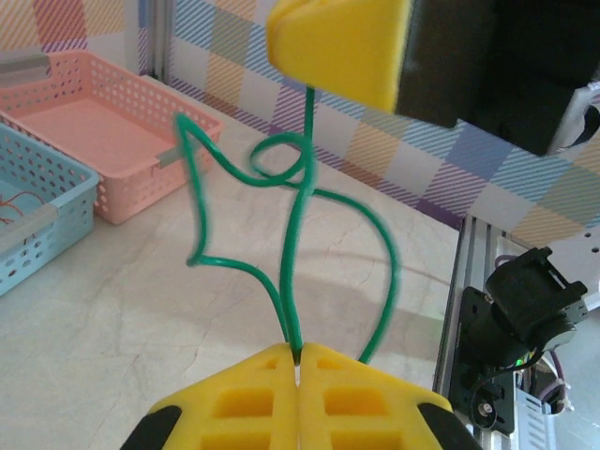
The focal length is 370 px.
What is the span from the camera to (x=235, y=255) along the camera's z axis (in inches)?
18.53

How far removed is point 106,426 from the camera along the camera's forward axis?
0.978 ft

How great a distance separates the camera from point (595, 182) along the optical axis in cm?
59.2

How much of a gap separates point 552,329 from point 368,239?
0.266 m

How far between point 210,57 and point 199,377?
0.662 metres

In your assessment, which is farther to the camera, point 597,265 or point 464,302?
point 464,302

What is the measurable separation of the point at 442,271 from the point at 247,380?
0.542 metres

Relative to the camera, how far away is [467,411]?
1.278ft

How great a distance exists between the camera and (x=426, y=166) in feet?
2.283

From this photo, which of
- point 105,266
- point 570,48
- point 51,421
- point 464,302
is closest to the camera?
point 570,48

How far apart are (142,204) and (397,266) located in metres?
0.359

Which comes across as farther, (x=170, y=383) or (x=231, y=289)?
(x=231, y=289)

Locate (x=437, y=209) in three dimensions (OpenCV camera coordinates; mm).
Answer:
(283, -33, 729)

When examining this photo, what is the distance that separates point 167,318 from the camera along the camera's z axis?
0.383 meters

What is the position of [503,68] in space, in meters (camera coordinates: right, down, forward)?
(0.073, -0.055, 0.126)

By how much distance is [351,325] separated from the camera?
0.439 metres

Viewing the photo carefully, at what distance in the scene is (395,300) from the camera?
1.590 ft
